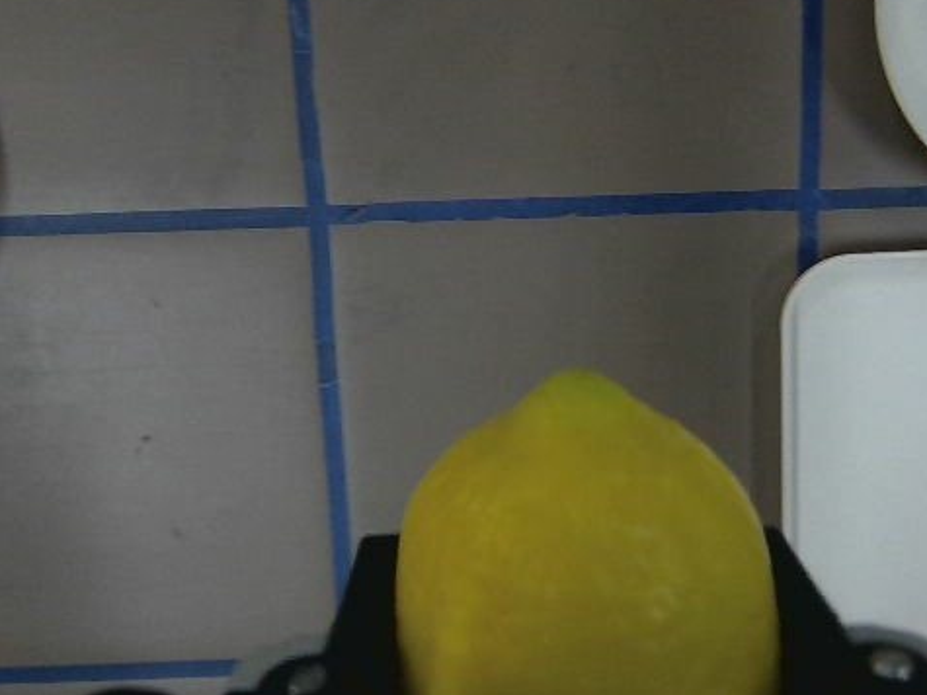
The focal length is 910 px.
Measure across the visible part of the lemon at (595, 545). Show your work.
Actual size ≈ 5.4 cm
Endpoints: (401, 545), (765, 545)
Size in the image = 765 − 401 = 364 px
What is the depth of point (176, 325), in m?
0.447
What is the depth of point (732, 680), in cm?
11.8
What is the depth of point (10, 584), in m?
0.471
